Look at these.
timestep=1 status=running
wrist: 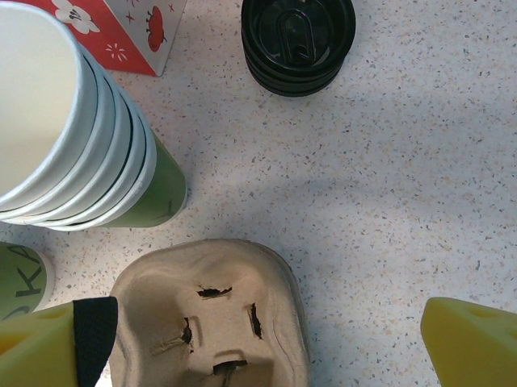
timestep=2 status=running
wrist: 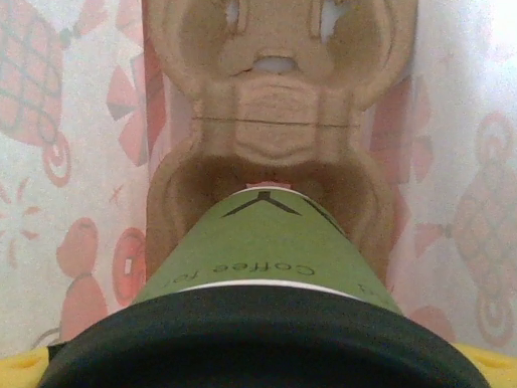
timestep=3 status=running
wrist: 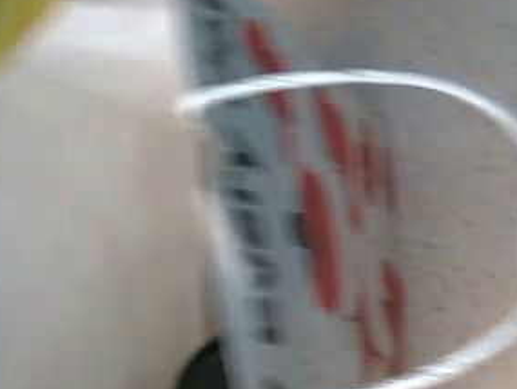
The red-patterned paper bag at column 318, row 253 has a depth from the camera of 25.1 cm.
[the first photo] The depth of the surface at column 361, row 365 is 24.3 cm.
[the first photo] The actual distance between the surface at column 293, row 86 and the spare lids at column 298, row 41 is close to 3.5 cm.
